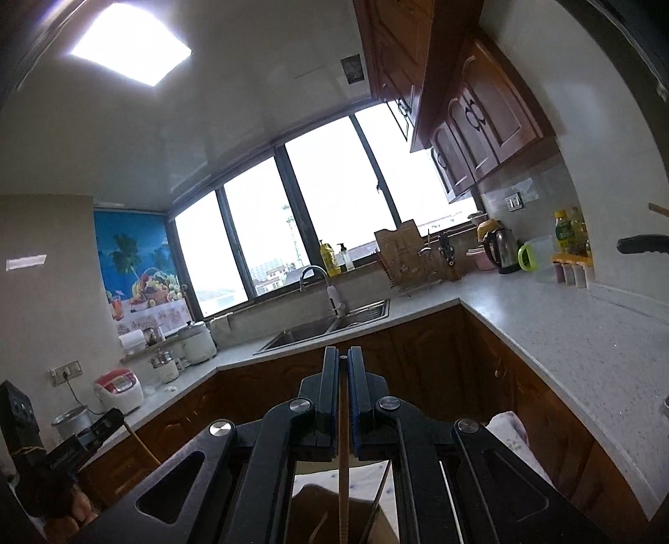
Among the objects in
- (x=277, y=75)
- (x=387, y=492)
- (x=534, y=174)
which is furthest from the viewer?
(x=277, y=75)

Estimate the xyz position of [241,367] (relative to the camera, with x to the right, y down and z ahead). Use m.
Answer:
(-0.500, 0.413, 1.218)

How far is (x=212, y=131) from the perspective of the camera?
124.5 cm

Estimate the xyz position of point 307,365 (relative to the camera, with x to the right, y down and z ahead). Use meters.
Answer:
(-0.146, 0.359, 1.140)

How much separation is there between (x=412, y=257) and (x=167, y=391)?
57.79 inches

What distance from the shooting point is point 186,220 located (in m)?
1.851

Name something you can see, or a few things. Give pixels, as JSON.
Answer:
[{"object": "grey counter", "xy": [564, 335]}]

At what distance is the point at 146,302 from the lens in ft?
4.891

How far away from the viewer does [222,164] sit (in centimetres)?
165.9

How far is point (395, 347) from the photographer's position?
1035 millimetres

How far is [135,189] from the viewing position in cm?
133.0

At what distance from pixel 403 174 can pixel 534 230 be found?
0.881 metres

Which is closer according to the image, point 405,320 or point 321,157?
point 405,320

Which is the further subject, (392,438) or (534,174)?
(534,174)

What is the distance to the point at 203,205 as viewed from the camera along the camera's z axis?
180.7 centimetres

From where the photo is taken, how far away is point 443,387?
1006 millimetres

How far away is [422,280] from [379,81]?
45.90 inches

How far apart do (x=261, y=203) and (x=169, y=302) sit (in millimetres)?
1053
